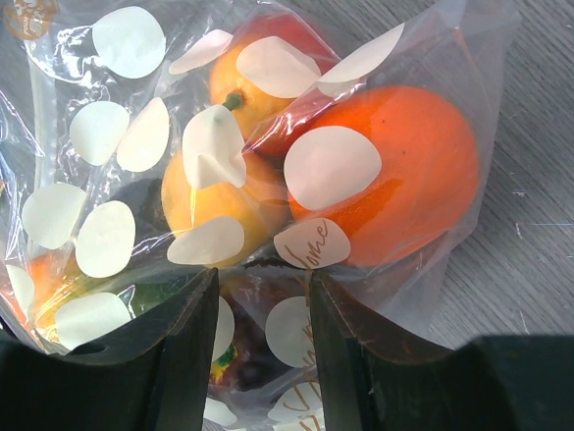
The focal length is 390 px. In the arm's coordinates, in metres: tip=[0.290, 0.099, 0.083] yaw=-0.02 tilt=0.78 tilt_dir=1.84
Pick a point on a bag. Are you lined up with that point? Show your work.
Bag: at (182, 134)
Spot straight below the gripper: (262, 278)
Offset right in the image ≈ -0.022 m
Offset up in the image ≈ 0.054 m
Image right, in the arm's axes = (cos(yaw), sin(yaw)) = (cos(-0.02), sin(-0.02)) = (1.000, -0.020)
Image up, in the arm's axes = (-sin(yaw), cos(yaw)) = (0.020, 1.000)
Move = offset right * image right + offset up * image up = -0.022 * (1.000, -0.020) + 0.054 * (0.020, 1.000) = (-0.021, 0.054) m
Goal = tip + move = (0.290, 0.099) + (-0.021, 0.054) = (0.269, 0.153) m
Distance to move = sqrt((-0.021)^2 + 0.054^2) = 0.058 m
Lined up (within 0.02 m)? 0.058 >= 0.02, so no
